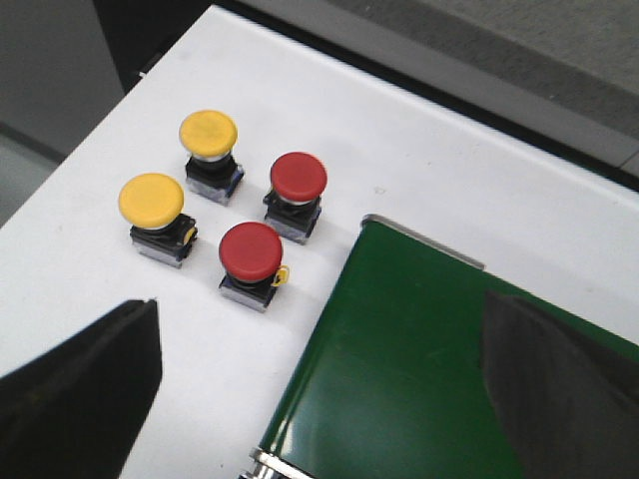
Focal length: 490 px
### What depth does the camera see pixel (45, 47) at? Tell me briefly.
Pixel (45, 47) lies at roughly 0.728 m from the camera.

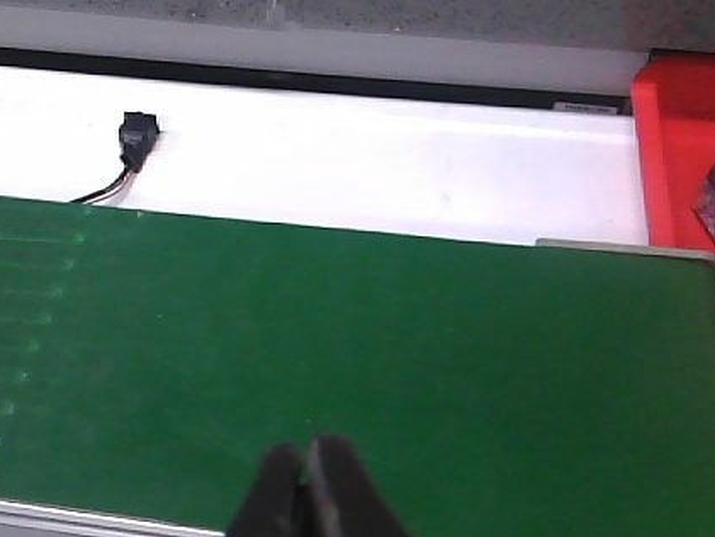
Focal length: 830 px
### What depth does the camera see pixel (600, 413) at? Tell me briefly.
Pixel (600, 413) lies at roughly 0.326 m from the camera.

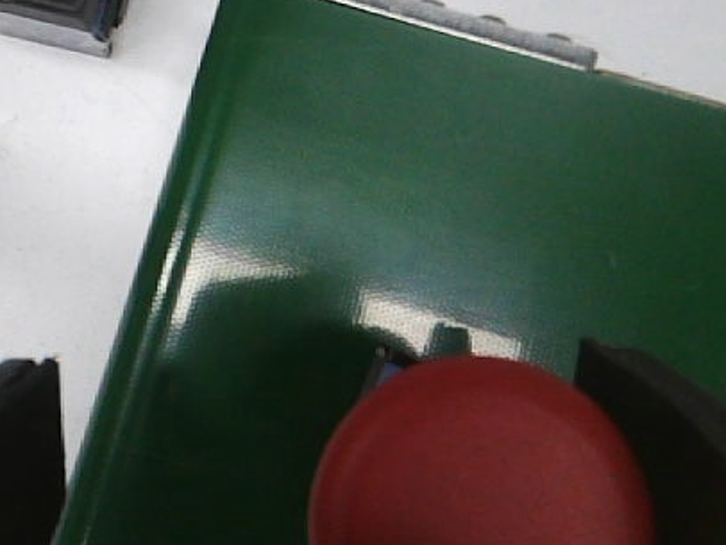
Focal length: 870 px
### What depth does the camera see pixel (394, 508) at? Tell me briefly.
Pixel (394, 508) lies at roughly 0.092 m from the camera.

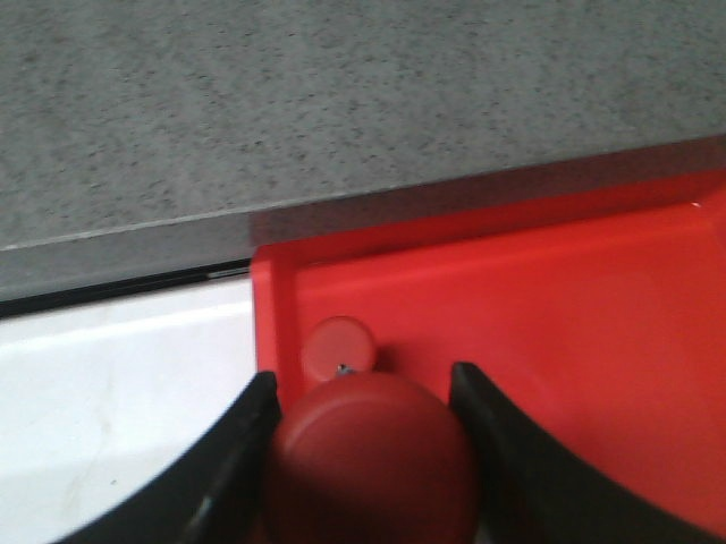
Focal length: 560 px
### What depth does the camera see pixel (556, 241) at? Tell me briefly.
Pixel (556, 241) lies at roughly 0.379 m from the camera.

